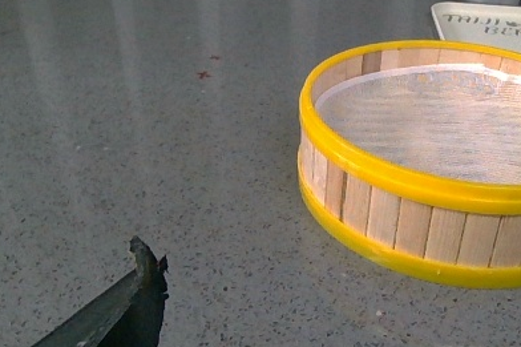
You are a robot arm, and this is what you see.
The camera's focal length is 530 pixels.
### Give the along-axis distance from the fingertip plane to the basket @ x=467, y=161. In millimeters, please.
240 mm

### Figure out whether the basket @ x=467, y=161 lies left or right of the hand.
right

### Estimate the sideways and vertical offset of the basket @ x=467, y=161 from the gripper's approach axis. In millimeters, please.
right by 84 mm, down by 108 mm

